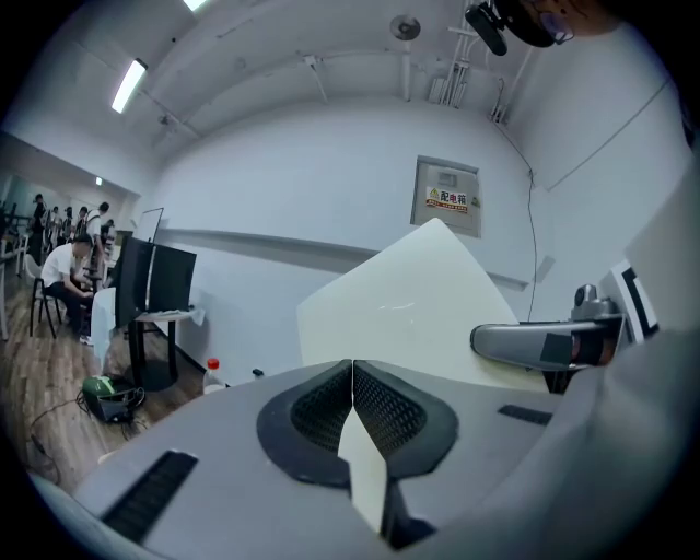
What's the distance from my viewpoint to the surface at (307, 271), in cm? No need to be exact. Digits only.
115

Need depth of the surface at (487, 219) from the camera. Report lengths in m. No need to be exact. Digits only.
0.84

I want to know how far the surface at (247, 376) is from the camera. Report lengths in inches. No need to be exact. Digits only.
44

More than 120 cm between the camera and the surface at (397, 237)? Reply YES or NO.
NO

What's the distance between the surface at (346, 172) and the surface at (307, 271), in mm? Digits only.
750

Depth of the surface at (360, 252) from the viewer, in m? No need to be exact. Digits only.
1.01

